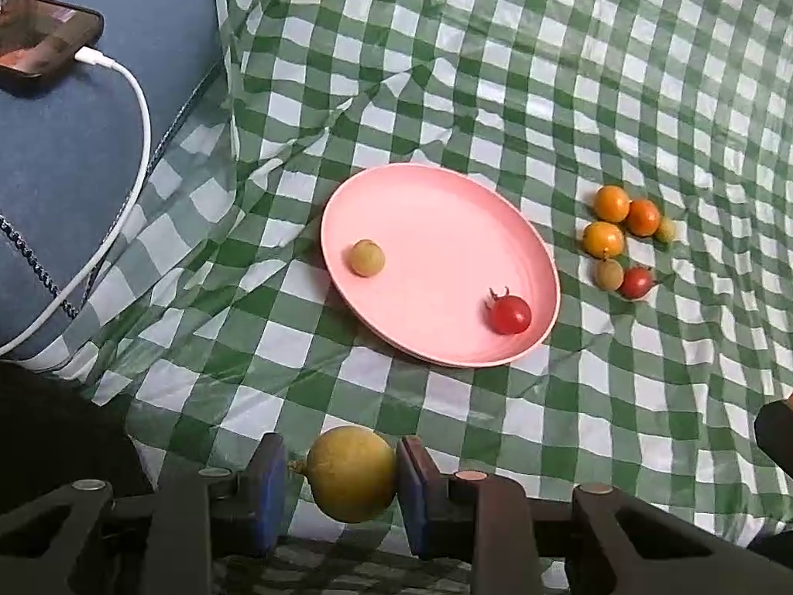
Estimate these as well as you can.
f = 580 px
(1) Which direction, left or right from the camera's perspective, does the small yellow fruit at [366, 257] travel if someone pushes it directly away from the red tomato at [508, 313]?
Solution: left
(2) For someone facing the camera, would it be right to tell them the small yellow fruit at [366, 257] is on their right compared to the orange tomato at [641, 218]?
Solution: yes
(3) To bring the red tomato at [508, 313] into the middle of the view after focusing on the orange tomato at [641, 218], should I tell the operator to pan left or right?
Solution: left
